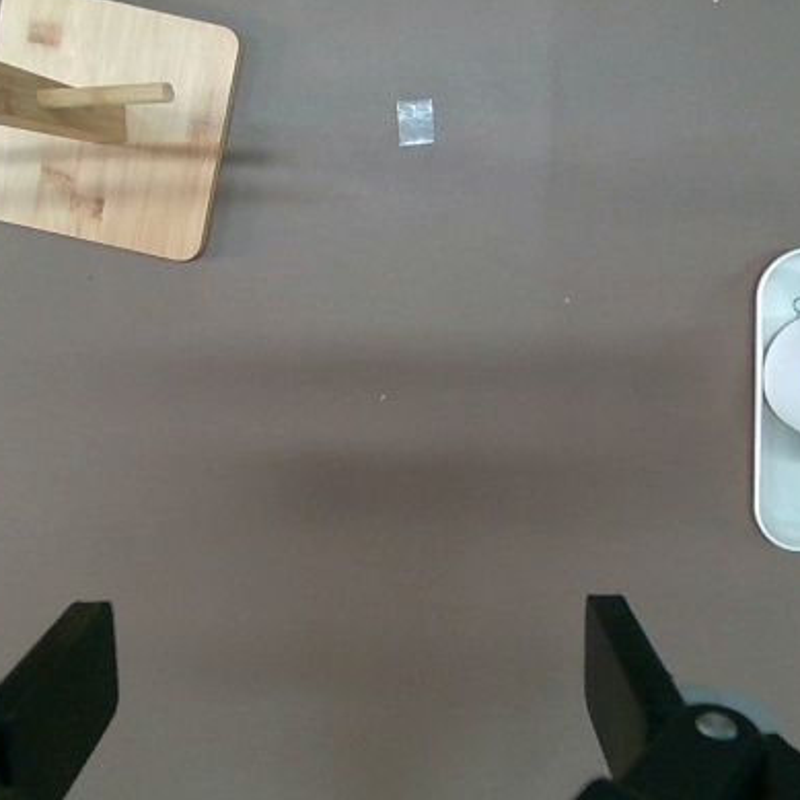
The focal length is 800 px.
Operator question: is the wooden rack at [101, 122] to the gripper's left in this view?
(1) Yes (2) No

(1)

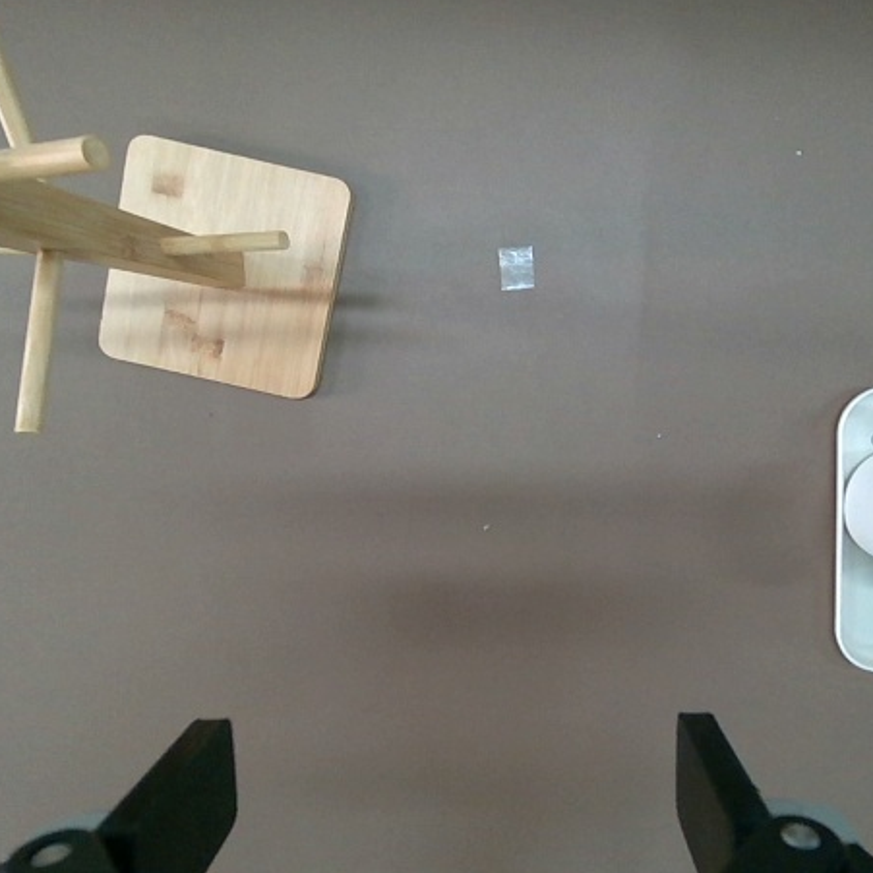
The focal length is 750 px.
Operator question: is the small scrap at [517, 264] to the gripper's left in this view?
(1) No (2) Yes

(1)

